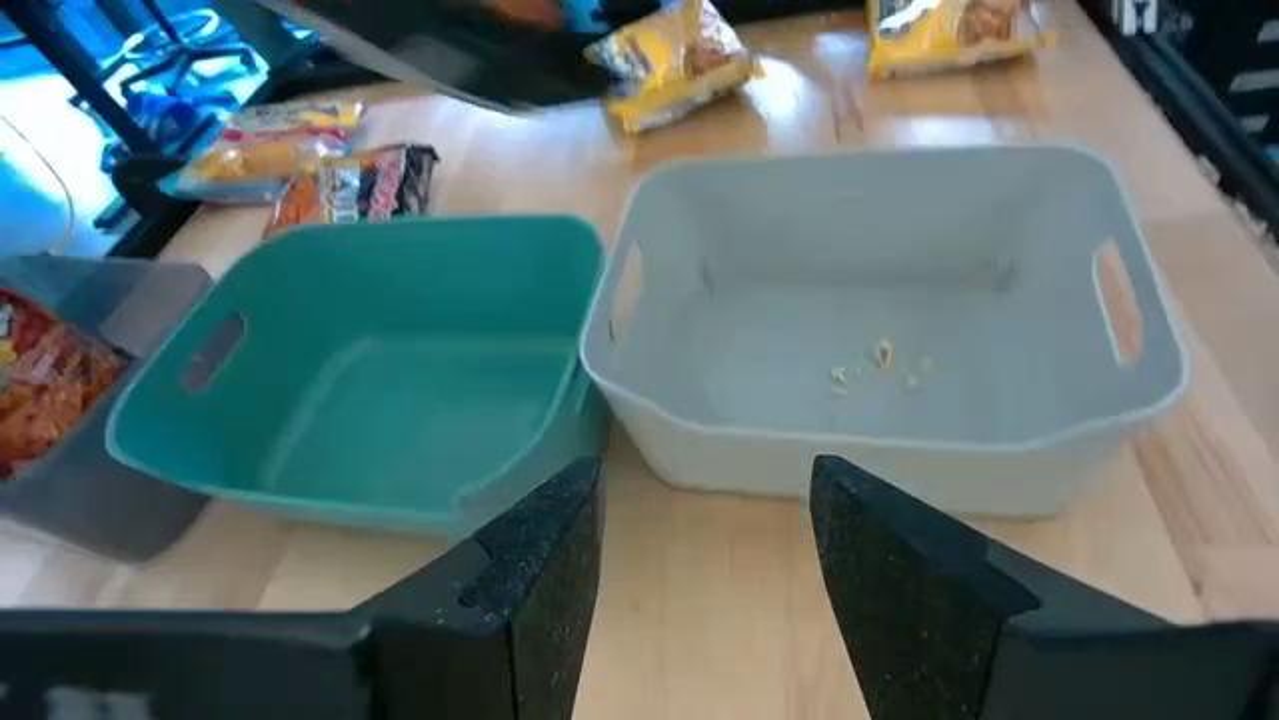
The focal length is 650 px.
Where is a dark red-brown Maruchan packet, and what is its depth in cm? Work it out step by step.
Location: (370, 187)
Edges: (281, 198), (429, 176)
Size in pixels = √((429 - 281)² + (198 - 176)²) = 150 px
Physical size ≈ 10.3 cm
Distance = focal length · physical size / size in pixels = 650 · 10.3 / 150 = 44.6 cm
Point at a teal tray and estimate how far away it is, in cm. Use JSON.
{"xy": [366, 397], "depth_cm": 36.4}
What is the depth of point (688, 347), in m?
0.342
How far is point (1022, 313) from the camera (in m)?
0.314
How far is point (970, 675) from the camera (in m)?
0.061
